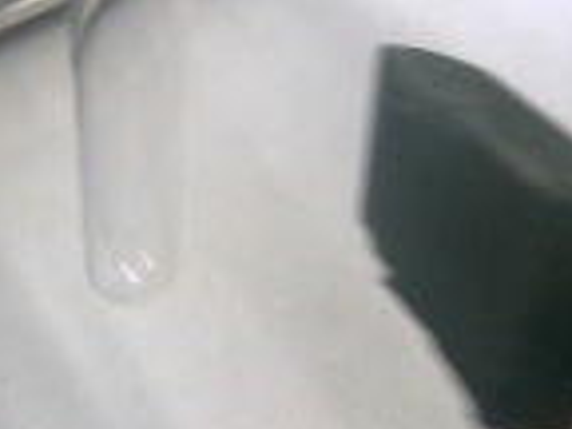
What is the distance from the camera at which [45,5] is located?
0.259 meters

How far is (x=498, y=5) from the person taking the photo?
27.0 cm

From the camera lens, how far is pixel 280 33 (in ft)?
0.871

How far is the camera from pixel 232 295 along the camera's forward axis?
213 millimetres

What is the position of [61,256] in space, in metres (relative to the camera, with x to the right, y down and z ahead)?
(-0.058, 0.011, 0.219)

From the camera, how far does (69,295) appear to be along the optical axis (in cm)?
21.2

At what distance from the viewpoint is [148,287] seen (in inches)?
8.26

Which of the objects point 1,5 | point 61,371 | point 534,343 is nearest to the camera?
point 534,343

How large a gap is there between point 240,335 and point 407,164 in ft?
0.385

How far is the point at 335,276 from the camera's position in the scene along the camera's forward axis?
0.711 ft

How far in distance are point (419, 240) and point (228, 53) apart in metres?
0.174

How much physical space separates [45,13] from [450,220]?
21.5 centimetres

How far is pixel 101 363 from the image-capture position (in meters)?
0.202

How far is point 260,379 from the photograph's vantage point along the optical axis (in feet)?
0.658

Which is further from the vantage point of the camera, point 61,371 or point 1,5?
point 1,5

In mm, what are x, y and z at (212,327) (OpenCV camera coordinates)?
(-18, 26, 208)

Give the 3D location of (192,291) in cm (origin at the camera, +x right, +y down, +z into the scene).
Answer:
(-2.3, 1.9, 21.3)

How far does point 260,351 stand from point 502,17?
0.129 metres

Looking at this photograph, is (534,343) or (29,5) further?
(29,5)

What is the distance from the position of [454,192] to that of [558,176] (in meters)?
0.012

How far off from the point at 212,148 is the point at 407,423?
0.286 ft

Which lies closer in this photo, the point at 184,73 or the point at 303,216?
the point at 303,216

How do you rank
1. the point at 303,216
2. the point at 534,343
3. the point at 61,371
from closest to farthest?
the point at 534,343
the point at 61,371
the point at 303,216
